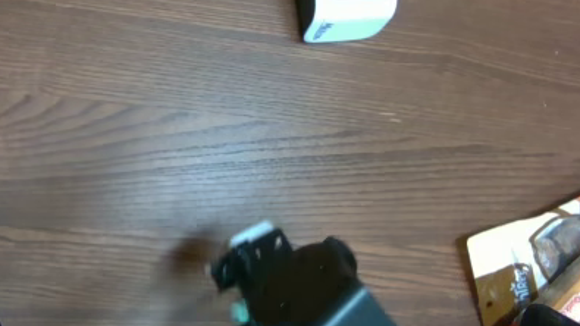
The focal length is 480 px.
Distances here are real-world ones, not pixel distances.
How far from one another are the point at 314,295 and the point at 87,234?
0.922ft

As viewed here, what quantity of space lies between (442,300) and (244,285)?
301 millimetres

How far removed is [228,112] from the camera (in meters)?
0.481

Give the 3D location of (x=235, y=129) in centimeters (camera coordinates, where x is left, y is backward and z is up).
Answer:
(5.6, -48.2, 3.3)

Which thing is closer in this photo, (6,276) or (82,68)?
(6,276)

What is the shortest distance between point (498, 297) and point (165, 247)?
0.358m

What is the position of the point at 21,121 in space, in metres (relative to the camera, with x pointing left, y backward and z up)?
(0.247, -0.417, 0.039)

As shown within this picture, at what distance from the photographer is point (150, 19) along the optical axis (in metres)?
0.466

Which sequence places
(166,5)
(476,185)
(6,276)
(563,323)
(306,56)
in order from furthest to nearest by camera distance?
(476,185)
(306,56)
(166,5)
(6,276)
(563,323)

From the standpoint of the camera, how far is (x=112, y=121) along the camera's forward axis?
443 millimetres

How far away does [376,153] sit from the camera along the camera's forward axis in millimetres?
530

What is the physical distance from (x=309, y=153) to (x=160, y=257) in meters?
0.184

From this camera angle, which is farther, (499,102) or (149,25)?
(499,102)

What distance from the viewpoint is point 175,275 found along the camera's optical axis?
44.8 cm

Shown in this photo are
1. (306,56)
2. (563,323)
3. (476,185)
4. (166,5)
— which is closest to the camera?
(563,323)

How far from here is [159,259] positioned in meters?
0.444

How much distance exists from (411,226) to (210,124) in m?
0.246

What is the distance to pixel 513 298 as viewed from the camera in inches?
20.94

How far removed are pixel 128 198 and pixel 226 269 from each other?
0.162m

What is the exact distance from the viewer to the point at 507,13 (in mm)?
609

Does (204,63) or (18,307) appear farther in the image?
(204,63)

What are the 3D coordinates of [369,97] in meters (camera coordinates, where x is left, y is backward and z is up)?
(-0.086, -0.535, 0.072)

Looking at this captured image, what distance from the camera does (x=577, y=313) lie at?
0.493 meters
